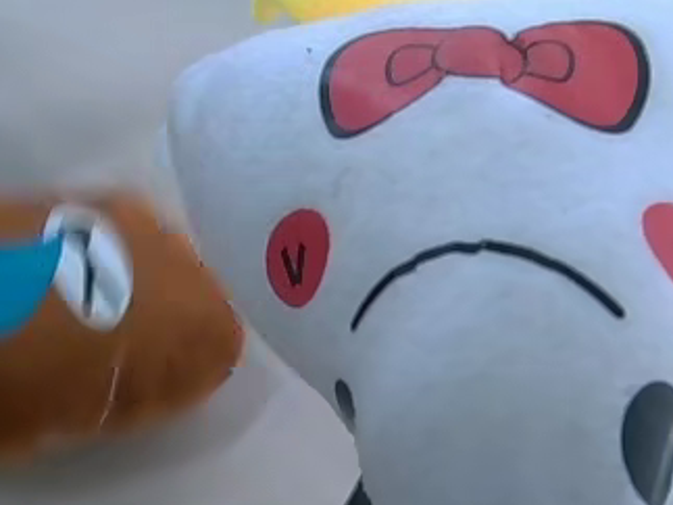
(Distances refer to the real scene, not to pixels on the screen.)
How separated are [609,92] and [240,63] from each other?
4.6 centimetres

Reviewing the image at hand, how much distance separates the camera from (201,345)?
0.228 metres

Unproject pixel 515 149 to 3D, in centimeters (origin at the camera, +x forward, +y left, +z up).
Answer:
(7.6, -1.7, 0.9)

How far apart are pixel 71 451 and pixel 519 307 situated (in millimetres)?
204

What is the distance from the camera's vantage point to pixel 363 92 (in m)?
0.089

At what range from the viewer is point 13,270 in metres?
0.211

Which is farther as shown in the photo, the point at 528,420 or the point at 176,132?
the point at 176,132

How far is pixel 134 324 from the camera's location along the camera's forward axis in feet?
0.719

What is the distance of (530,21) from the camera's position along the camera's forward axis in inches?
3.69

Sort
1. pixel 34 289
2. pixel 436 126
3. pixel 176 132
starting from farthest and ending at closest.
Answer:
pixel 34 289 → pixel 176 132 → pixel 436 126

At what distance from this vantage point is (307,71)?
0.095 m

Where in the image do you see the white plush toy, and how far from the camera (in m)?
(496,272), 0.064 m

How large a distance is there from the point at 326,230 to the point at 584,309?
0.030 metres

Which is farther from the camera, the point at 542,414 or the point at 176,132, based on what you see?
the point at 176,132

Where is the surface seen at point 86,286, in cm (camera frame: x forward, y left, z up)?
(21.7, 6.3, -0.9)

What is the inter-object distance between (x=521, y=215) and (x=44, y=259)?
172 millimetres

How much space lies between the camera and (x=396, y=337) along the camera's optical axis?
0.065 meters

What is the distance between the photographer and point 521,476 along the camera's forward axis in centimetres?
5.6
